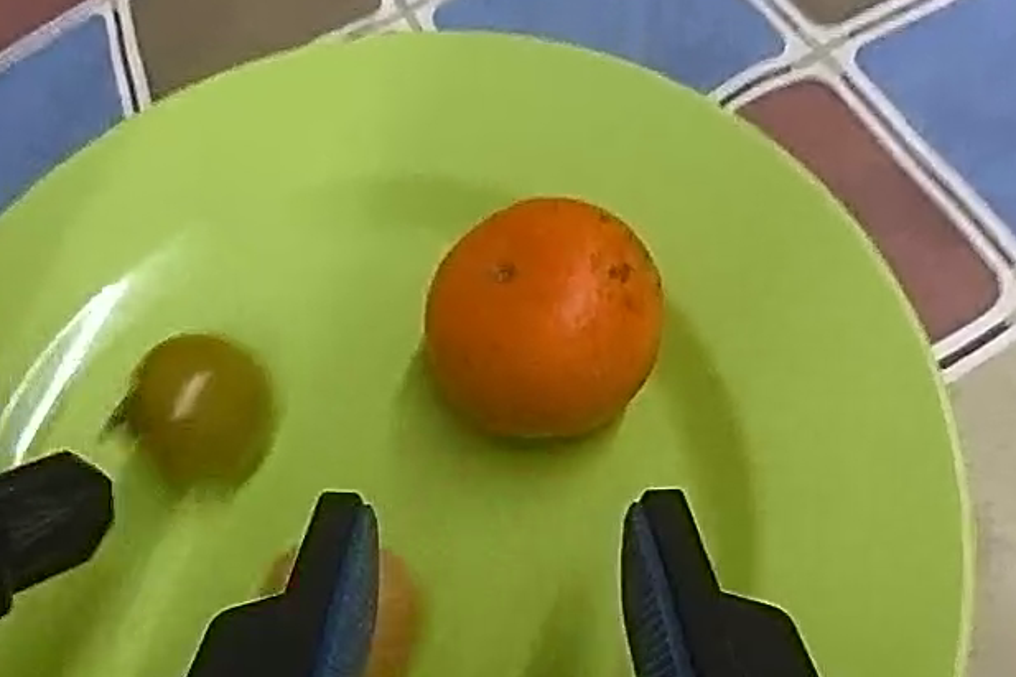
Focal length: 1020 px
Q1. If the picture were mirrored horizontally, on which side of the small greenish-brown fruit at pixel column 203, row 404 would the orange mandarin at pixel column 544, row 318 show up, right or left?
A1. Left

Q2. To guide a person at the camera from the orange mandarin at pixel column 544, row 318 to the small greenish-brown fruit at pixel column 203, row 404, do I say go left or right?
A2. Left

